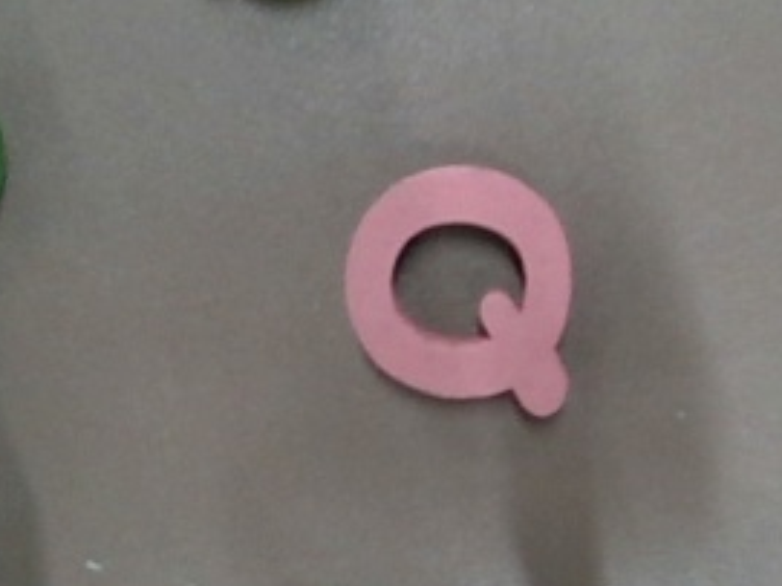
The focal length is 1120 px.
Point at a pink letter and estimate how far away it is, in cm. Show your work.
Pixel: (515, 359)
Opposite edges: (455, 397), (462, 166)
Size in pixels = √((462 - 455)² + (397 - 166)²) = 231 px
Actual size ≈ 3.2 cm
Depth = focal length · actual size / size in pixels = 1120 · 3.2 / 231 = 15.5 cm
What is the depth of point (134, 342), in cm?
16.7
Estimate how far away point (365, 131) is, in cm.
16.3
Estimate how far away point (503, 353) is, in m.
0.158
